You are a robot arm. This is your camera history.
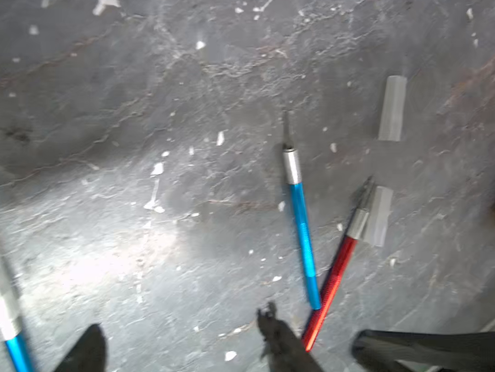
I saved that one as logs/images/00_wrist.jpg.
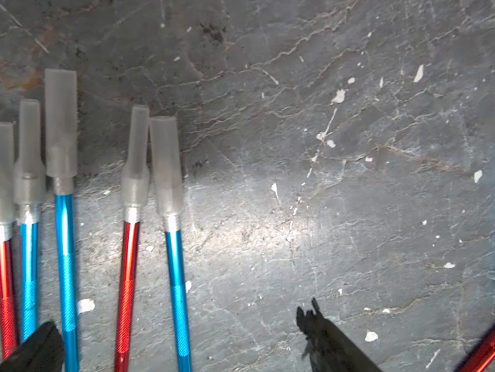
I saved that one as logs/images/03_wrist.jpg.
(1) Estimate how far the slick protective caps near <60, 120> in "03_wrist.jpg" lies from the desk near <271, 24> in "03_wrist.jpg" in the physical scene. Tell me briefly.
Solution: roughly 9.3 cm
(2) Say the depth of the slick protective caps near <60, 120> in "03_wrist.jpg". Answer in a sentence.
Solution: The slick protective caps near <60, 120> in "03_wrist.jpg" sits about 10.9 cm away.
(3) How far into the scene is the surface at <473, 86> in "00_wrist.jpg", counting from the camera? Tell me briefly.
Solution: 28.4 cm.
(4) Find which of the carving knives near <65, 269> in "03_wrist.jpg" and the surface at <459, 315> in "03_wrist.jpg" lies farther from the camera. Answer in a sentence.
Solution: That would be the surface at <459, 315> in "03_wrist.jpg".
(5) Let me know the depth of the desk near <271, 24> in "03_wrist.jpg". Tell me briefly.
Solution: Approximately 12.9 cm.
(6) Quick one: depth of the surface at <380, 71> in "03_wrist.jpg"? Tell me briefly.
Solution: Somewhere near 14.8 cm.
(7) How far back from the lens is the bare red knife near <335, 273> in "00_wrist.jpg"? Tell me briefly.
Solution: 24.1 cm, roughly.
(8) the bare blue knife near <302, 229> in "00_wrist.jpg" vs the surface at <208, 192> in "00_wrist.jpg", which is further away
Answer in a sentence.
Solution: My answer is the bare blue knife near <302, 229> in "00_wrist.jpg".
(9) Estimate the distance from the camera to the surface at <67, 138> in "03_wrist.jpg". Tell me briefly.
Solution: 11.2 cm or so.
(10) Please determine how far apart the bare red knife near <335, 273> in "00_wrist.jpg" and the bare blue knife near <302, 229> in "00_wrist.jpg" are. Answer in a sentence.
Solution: That's roughly 5.2 cm.
